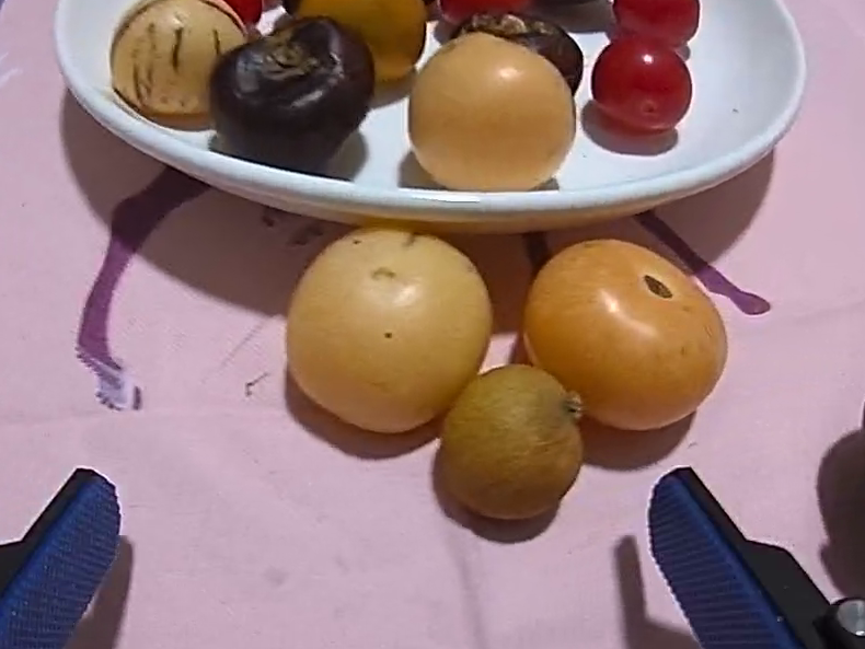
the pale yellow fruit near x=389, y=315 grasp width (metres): 0.039
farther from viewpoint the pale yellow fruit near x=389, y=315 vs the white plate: white plate
